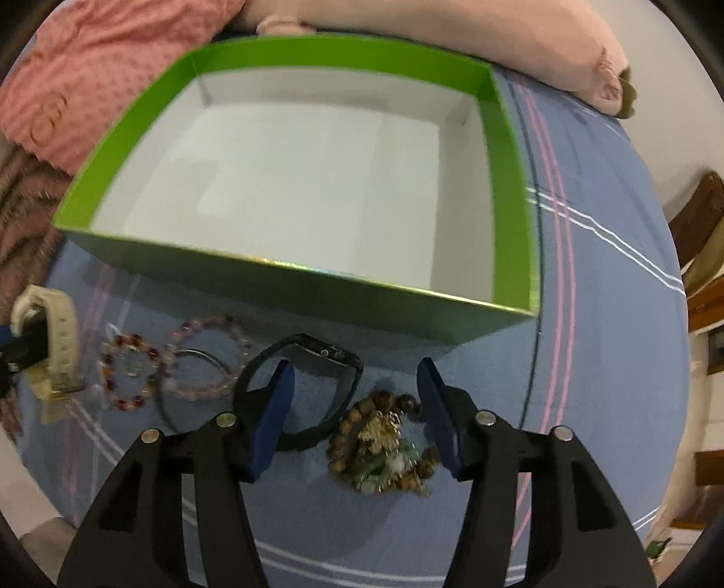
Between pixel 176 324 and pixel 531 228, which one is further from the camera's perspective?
pixel 176 324

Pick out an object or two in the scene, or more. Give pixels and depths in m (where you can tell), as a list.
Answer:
- black watch [313,384]: 0.147 m
- brown bead bracelet [383,438]
- pink bead bracelet [203,357]
- red bead bracelet [130,374]

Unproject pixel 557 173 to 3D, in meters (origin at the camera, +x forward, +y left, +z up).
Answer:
(0.209, -0.203, 0.124)

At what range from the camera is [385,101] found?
20.2 cm

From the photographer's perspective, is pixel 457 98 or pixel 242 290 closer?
pixel 242 290

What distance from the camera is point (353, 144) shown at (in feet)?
0.644

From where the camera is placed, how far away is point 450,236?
174 mm

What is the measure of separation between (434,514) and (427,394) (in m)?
0.097

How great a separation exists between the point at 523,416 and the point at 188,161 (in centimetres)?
32.3

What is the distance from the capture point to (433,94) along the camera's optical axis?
18.5 centimetres

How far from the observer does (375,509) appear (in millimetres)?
125

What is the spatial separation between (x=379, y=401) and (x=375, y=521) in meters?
0.078

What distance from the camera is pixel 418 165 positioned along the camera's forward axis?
19.2 cm

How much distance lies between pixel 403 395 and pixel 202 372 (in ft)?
0.388

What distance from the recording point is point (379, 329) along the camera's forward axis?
0.157 meters

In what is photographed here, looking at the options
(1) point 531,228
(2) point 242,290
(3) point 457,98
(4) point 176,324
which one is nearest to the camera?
(1) point 531,228

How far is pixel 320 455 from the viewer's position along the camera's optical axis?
13.5 cm

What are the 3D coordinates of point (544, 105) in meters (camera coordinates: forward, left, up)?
(0.253, -0.261, 0.266)
